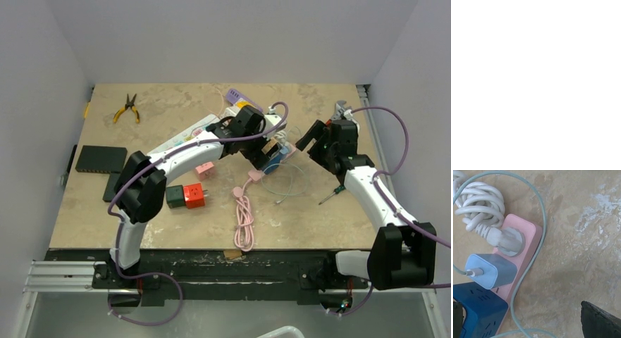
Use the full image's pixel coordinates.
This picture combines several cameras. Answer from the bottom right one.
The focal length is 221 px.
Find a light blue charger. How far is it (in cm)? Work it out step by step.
Pixel: (489, 271)
Opposite edges: (467, 259), (512, 281)
Size in the image = sqrt((512 - 467)^2 + (281 - 259)^2) = 50 px
Real size ≈ 5.7 cm
Distance = focal length * real size / size in the image = 221 * 5.7 / 50 = 25.2 cm
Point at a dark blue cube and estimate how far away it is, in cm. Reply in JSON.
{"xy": [479, 309], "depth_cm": 23.0}
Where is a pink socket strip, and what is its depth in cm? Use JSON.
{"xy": [528, 242], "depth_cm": 25.3}
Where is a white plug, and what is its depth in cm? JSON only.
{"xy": [507, 239], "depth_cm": 23.9}
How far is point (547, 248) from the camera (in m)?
0.27
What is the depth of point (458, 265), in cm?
34.3
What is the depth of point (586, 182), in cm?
24.5
